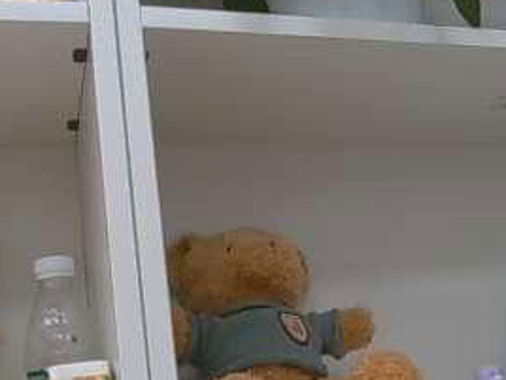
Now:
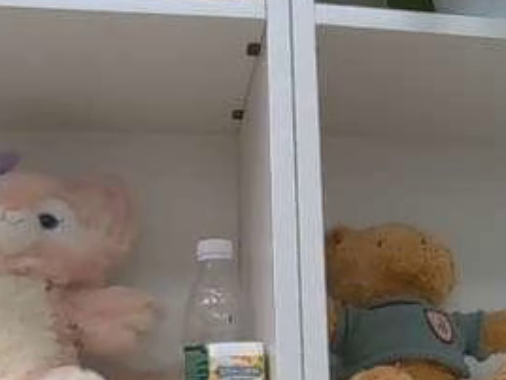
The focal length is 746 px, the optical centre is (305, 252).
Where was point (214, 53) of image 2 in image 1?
[40, 60]
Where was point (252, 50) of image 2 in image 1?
[78, 56]
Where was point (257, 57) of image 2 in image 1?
[85, 63]
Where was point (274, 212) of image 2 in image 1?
[110, 223]
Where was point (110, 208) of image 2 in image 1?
out of view
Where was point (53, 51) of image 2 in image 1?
out of view
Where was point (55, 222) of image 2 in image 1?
out of view
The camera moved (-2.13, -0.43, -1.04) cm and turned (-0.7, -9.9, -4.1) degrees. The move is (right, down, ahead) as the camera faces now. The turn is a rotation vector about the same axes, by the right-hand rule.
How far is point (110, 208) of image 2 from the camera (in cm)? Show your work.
Same point in image 1: out of view, so can't triangulate
Depth ≈ 69.0 cm
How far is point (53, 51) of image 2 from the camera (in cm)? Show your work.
Same point in image 1: out of view, so can't triangulate
Depth ≈ 60.9 cm
